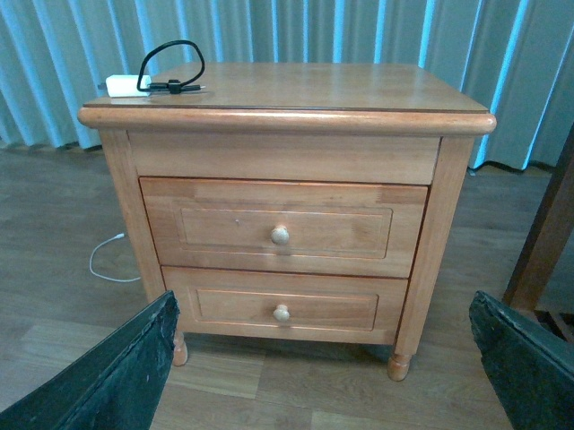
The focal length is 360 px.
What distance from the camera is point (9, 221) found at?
1.19 m

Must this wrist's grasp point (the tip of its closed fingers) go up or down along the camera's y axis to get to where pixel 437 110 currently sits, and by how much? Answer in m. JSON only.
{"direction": "up", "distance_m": 0.144}

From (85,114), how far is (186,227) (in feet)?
0.62

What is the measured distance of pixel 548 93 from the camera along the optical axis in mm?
1241

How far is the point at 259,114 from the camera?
403 millimetres

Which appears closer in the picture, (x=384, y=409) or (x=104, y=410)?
(x=104, y=410)

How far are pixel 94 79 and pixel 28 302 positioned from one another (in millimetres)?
1005

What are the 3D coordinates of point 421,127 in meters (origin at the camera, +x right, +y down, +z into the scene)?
(0.149, -0.102, 0.396)

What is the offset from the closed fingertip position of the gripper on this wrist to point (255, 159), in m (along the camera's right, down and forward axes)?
(-0.048, -0.096, 0.341)

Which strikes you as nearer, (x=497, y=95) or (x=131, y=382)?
(x=131, y=382)

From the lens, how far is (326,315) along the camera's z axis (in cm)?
57.3

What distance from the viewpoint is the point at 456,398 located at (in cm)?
61.9

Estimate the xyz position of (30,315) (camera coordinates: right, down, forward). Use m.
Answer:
(-0.593, 0.223, 0.817)

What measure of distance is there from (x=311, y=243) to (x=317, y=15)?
3.451 ft

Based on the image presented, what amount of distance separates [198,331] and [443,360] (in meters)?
0.47

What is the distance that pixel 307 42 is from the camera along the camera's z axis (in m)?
1.29

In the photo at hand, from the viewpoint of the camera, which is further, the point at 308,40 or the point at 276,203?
the point at 308,40

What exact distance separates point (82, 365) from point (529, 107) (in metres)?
1.59

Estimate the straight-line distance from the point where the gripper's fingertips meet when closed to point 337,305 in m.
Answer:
0.47

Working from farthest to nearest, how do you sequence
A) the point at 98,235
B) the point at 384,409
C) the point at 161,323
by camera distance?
1. the point at 98,235
2. the point at 384,409
3. the point at 161,323

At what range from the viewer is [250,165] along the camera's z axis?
0.45 meters

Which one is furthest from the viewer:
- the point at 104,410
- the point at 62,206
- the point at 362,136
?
the point at 62,206

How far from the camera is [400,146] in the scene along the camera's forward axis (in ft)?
1.37

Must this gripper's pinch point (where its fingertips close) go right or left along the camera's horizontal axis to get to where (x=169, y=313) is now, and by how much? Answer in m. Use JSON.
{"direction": "left", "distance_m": 0.039}

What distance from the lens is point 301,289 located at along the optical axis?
0.55 metres

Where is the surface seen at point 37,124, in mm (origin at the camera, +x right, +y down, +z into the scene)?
(-1215, -459, 1717)

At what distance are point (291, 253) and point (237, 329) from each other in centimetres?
19.5
